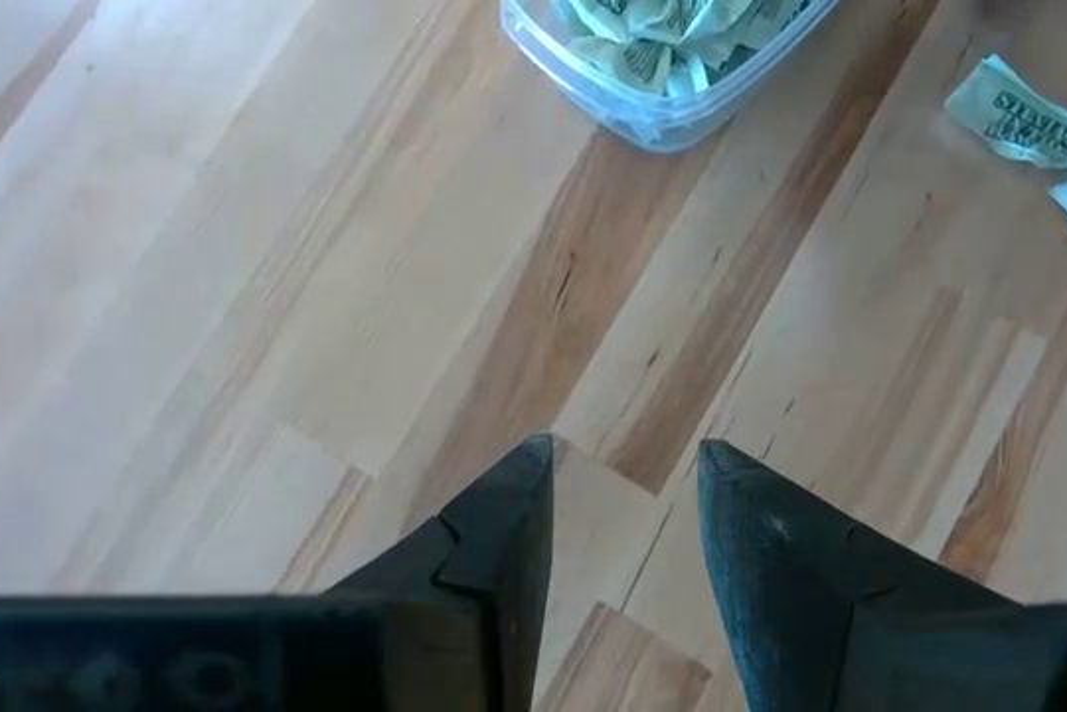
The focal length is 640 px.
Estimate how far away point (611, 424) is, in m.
0.226
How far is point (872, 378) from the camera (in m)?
0.220
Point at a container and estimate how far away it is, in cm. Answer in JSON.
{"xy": [664, 125], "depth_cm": 19.7}
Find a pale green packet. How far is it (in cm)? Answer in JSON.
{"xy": [1034, 131], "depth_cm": 21.7}
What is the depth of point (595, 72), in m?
0.200
